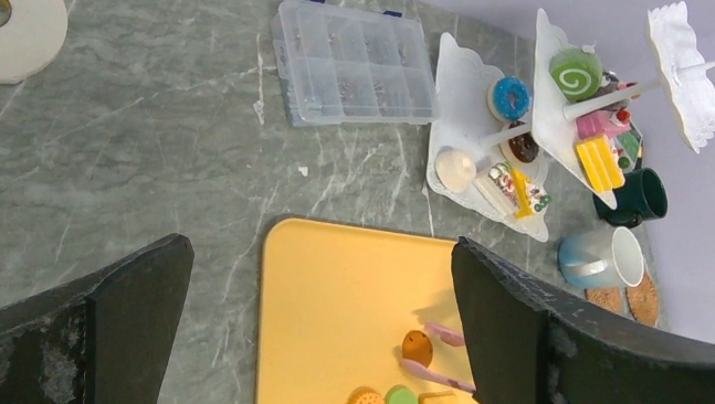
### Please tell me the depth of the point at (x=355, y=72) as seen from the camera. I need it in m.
approximately 0.531 m

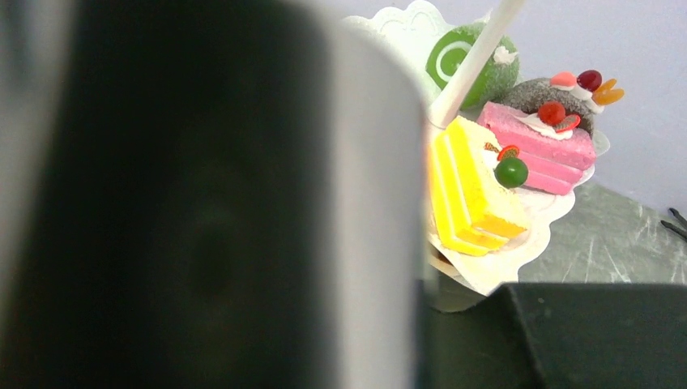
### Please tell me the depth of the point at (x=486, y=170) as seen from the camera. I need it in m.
approximately 0.169 m

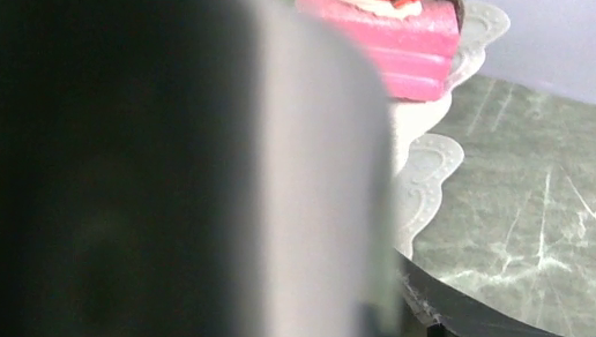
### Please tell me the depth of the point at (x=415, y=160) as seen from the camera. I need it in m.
approximately 0.355 m

